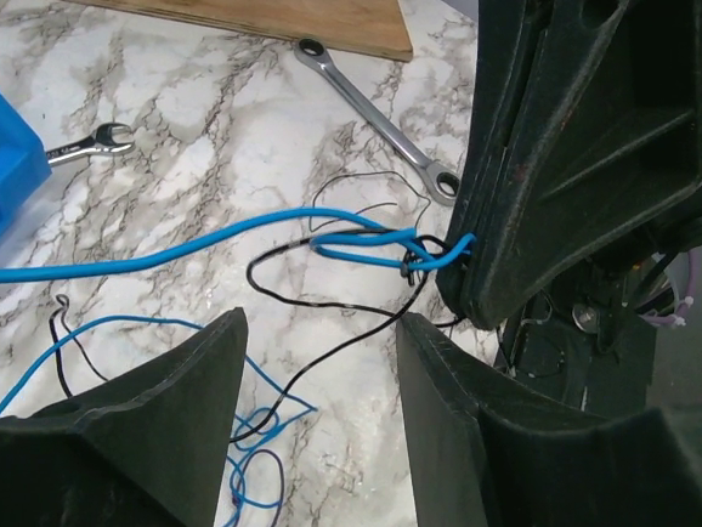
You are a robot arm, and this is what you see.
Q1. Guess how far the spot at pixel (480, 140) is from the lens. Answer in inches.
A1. 5.2

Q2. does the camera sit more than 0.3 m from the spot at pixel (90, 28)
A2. Yep.

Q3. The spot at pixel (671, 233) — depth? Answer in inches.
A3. 14.9

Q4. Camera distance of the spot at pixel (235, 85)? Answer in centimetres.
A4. 43.4

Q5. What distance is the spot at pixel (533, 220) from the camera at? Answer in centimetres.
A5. 12.6

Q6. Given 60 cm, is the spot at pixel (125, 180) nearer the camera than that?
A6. Yep.

